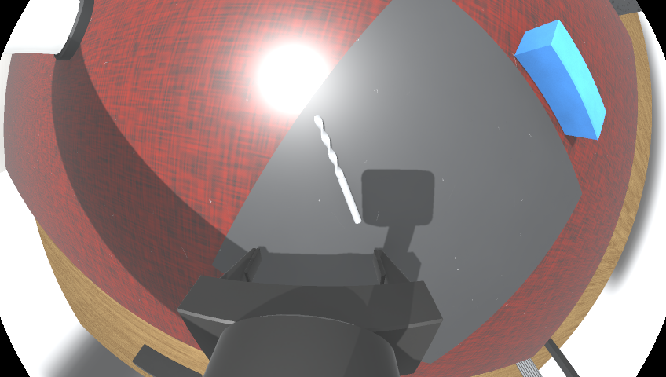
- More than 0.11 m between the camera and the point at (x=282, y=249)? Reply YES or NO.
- YES.
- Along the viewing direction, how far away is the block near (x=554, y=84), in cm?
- I'd estimate 9.1 cm.
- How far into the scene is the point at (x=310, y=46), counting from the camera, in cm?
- Its depth is about 11.3 cm.
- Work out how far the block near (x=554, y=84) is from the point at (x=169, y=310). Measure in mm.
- Approximately 420 mm.
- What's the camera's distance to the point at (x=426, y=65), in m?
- 0.113 m.
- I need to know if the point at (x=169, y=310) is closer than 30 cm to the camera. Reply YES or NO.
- YES.
